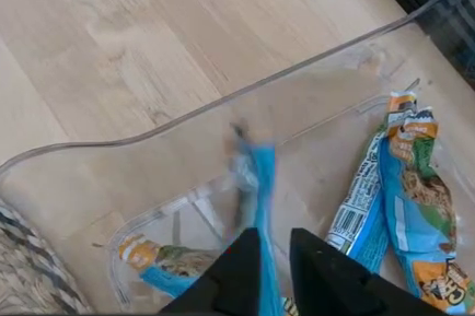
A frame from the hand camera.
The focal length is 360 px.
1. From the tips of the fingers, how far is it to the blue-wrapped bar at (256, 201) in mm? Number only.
112
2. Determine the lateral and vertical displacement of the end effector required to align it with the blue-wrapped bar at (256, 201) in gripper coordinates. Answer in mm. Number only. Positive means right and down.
(-2, 33)
